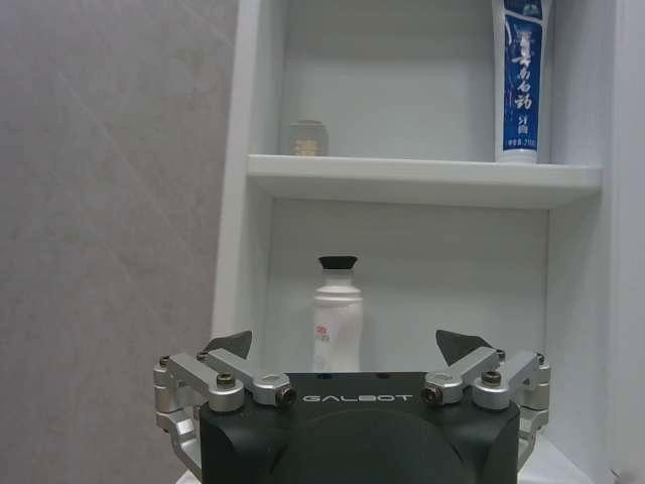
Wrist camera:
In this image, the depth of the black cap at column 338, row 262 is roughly 333 mm.
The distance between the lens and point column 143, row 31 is 438 mm.
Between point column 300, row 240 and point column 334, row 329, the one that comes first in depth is point column 334, row 329.
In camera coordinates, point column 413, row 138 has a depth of 383 mm.
